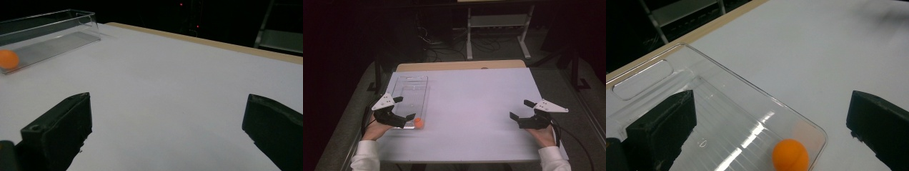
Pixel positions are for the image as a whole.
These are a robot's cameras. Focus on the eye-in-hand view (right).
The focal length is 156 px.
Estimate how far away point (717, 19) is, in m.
0.534
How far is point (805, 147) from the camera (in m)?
0.207
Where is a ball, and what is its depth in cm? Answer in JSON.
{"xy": [791, 156], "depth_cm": 16.2}
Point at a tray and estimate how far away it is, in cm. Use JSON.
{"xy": [724, 80], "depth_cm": 30.7}
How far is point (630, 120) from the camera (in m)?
0.261
